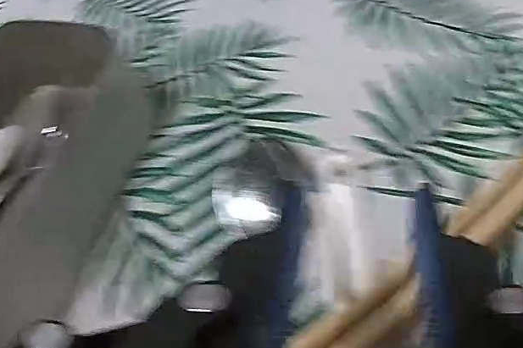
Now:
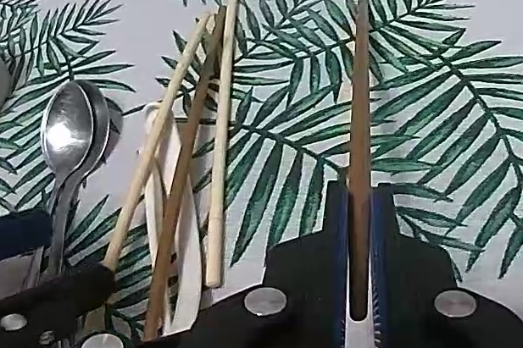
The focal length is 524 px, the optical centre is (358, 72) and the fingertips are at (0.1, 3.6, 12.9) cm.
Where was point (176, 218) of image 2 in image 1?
[411, 314]
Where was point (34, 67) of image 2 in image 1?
[186, 100]
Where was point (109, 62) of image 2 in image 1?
[290, 108]
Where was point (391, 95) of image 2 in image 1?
out of view
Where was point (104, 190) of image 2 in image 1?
[313, 275]
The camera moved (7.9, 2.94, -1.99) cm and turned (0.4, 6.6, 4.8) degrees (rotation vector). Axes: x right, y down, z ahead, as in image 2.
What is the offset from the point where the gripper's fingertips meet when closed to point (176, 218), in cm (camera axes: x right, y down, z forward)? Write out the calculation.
Match in image 1: (411, 314)
Lens distortion: too large to triangulate
Depth ~ 19.7 cm
Right of the camera ~ -7.4 cm
Down from the camera ~ 5.9 cm
From the fingertips = (right, down, depth) - fingertips = (-7.4, 5.9, 19.7) - (0.1, 3.6, 12.9) = (-7.5, 2.3, 6.8) cm
Between the fingers? no
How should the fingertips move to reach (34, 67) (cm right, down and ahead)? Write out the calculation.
Match in image 1: (186, 100)
Lens distortion: too large to triangulate
Depth ~ 27.9 cm
Right of the camera ~ -20.0 cm
Down from the camera ~ -0.3 cm
From the fingertips = (right, down, depth) - fingertips = (-20.0, -0.3, 27.9) - (0.1, 3.6, 12.9) = (-20.1, -3.9, 15.0) cm
Between the fingers? no
